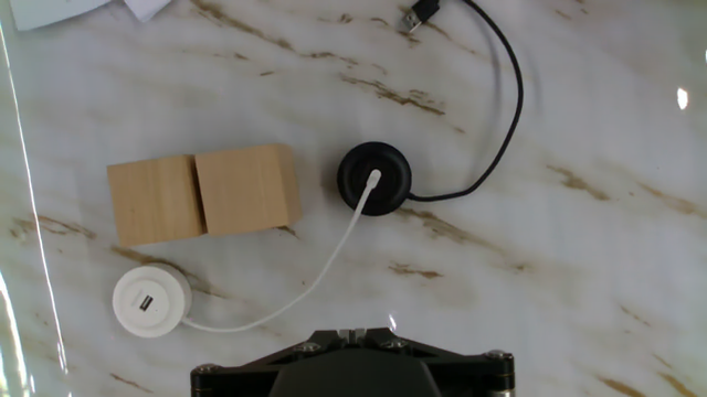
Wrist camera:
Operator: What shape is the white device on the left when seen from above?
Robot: It is round, like a disc.
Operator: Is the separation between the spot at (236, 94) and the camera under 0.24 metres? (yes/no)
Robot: no
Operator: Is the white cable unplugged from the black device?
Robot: No, it's plugged in.
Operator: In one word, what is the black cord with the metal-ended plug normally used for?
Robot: Connecting
